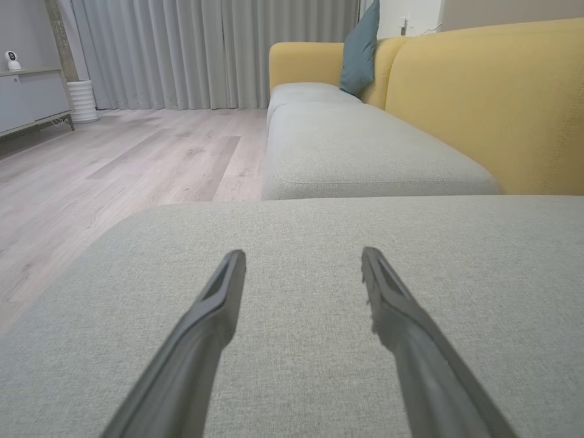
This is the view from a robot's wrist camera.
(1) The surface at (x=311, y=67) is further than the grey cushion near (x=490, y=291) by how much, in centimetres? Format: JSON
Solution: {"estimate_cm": 235.0}
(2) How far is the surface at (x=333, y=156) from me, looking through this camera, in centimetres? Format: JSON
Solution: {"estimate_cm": 72.9}
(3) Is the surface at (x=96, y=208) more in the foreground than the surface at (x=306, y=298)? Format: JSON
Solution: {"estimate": false}
